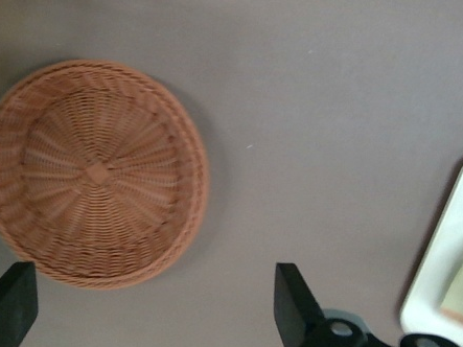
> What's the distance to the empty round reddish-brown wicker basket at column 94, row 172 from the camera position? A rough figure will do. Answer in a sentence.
In camera coordinates, the empty round reddish-brown wicker basket at column 94, row 172 has a depth of 21 in.
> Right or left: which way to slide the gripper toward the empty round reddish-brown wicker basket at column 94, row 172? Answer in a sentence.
The lateral correction needed for the empty round reddish-brown wicker basket at column 94, row 172 is to the left.
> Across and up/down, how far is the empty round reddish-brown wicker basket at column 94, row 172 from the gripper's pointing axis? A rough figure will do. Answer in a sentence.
To line the gripper up with the empty round reddish-brown wicker basket at column 94, row 172 in its own frame, it should move 4 in left and 2 in down.
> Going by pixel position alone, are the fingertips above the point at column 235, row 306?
Yes.
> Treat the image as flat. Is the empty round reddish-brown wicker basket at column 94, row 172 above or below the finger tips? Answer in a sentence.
The empty round reddish-brown wicker basket at column 94, row 172 appears above the finger tips in the image.
